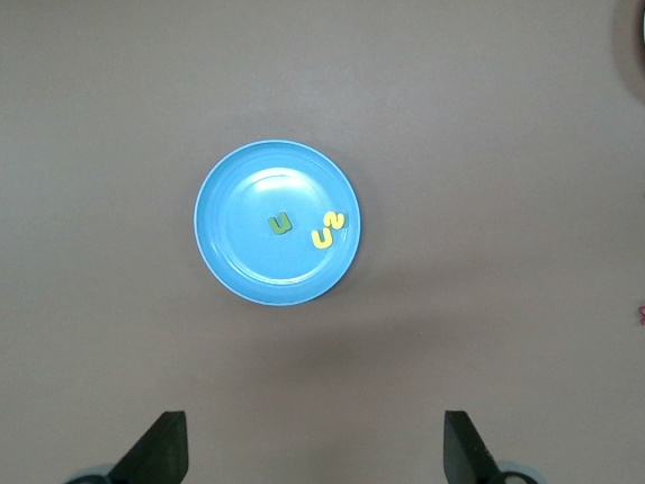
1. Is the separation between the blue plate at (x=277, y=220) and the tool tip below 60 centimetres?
yes
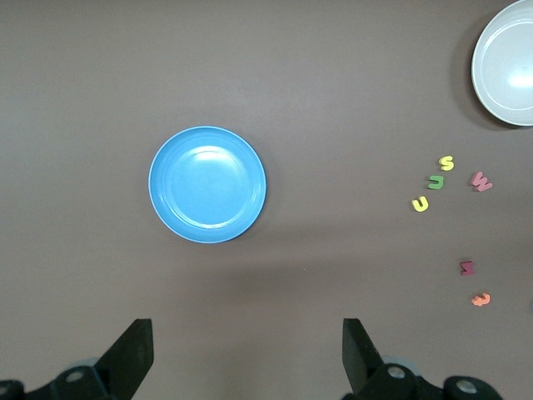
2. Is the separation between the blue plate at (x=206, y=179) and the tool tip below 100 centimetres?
yes
